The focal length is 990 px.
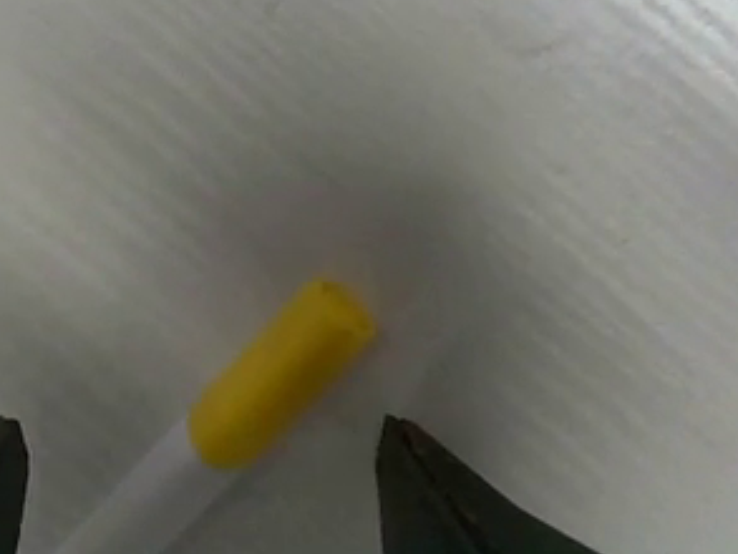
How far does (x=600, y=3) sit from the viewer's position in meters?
0.132

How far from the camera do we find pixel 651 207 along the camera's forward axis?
5.41 inches

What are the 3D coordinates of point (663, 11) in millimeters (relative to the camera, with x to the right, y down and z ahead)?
(37, -33, 131)

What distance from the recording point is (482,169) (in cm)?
13.8

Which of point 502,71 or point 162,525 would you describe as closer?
point 502,71

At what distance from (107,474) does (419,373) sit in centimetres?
5.4

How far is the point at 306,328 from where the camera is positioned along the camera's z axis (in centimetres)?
14.1

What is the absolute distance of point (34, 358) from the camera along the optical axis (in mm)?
153

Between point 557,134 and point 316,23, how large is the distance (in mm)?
36

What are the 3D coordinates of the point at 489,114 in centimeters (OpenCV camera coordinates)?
(1.6, -2.2, 13.7)

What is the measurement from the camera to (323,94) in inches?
5.44

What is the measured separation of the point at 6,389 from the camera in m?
0.155

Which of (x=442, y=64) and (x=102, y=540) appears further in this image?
(x=102, y=540)

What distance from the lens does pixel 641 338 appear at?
0.466 feet

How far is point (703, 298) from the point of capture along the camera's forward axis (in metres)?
0.140

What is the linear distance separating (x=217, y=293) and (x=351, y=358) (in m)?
0.022

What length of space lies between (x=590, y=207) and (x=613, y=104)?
0.045 feet

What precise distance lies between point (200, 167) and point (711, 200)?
0.069 metres

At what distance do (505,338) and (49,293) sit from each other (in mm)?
69

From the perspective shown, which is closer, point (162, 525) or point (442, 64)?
point (442, 64)

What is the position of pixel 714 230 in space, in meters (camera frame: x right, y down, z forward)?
(0.045, -0.006, 0.137)
